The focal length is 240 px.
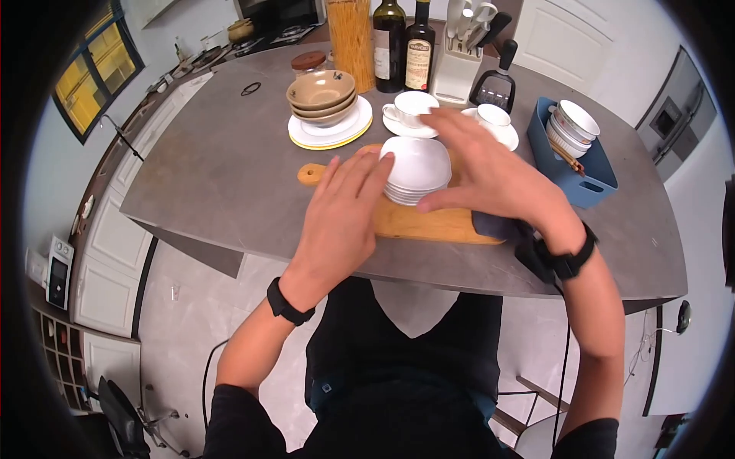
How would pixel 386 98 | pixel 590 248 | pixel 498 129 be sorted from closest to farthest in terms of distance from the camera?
1. pixel 590 248
2. pixel 498 129
3. pixel 386 98

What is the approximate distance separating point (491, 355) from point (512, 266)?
1.015 ft

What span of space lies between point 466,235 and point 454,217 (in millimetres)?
33

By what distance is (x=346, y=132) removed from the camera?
16.91 inches

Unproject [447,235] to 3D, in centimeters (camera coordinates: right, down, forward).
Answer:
(9.7, 0.4, 34.8)

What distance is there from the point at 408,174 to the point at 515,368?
1.308 metres

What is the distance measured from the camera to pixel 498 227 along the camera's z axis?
0.325 meters

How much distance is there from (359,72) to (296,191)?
13.46 inches

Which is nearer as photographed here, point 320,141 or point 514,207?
point 514,207

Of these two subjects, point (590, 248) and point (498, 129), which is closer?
point (590, 248)

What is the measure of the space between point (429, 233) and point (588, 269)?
9.06 inches

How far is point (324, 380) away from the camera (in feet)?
1.395

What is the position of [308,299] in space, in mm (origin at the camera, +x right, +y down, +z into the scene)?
(-86, 77, 256)

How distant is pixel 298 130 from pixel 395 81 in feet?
0.878

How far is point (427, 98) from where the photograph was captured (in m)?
0.417

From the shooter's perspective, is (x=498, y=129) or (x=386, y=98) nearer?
(x=498, y=129)

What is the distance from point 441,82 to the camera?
450 millimetres

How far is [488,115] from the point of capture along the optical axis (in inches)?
15.80

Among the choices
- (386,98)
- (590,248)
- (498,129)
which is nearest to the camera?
(590,248)

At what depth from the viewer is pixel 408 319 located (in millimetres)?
1207

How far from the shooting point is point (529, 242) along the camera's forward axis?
0.246m

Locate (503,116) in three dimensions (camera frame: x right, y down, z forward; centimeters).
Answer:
(25.1, -24.3, 40.2)

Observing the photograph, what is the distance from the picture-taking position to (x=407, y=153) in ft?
1.070
